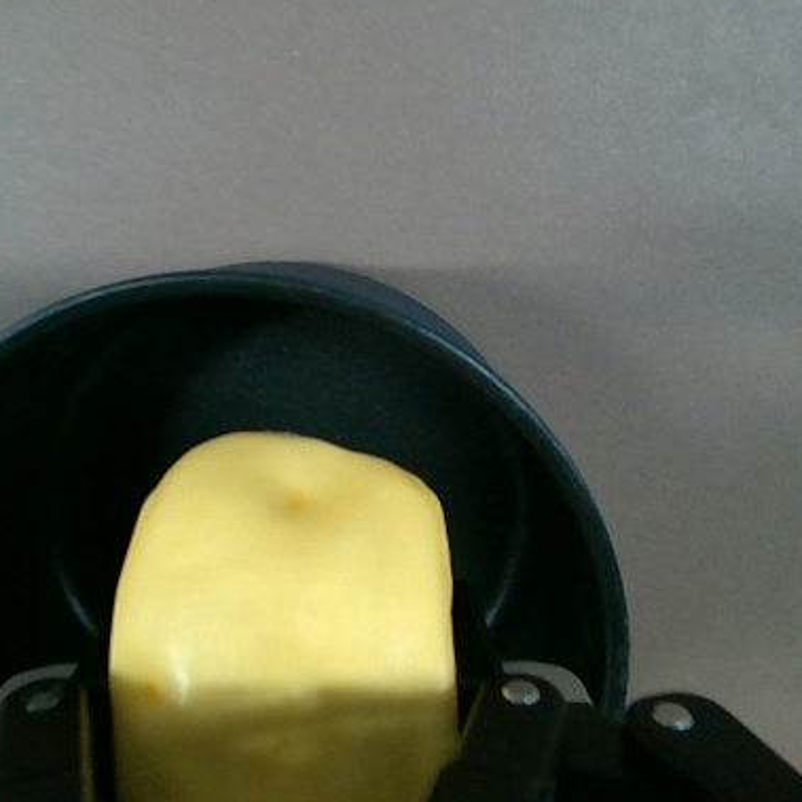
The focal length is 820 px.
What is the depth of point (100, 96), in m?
0.244
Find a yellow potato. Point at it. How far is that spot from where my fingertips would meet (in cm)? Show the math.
Where the fingertips would meet: at (302, 618), depth: about 16.4 cm
Yellow potato: at (286, 625), depth: about 11.2 cm
Ahead = object depth - fingertip depth = 11.2 - 16.4 = -5.2 cm
Right of the fingertips: about 0.1 cm
Down from the fingertips: about -1.8 cm
Straight-line distance = sqrt(ahead^2 + right^2 + down^2) = sqrt((-5.2)^2 + 0.1^2 + (-1.8)^2) = 5.5 cm
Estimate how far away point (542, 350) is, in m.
0.246
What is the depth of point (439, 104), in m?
0.239
